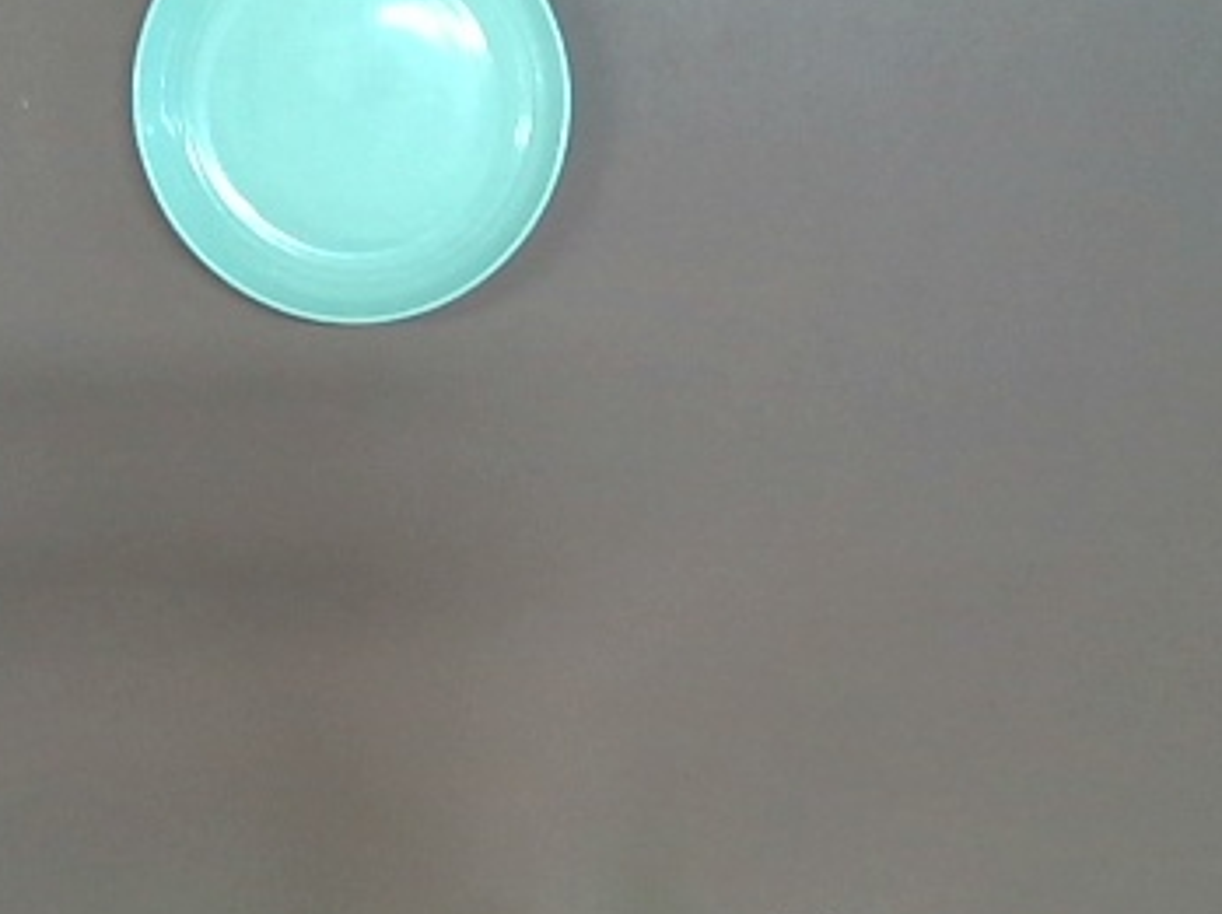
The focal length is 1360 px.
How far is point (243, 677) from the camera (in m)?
0.71
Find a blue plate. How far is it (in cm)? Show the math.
Pixel: (355, 68)
Endpoints: (134, 98), (568, 98)
Size in pixels = 568 - 134 = 434 px
Physical size: about 19.8 cm
Depth = focal length * physical size / size in pixels = 1360 * 19.8 / 434 = 62.0 cm
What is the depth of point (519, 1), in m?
0.61
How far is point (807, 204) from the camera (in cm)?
64.2
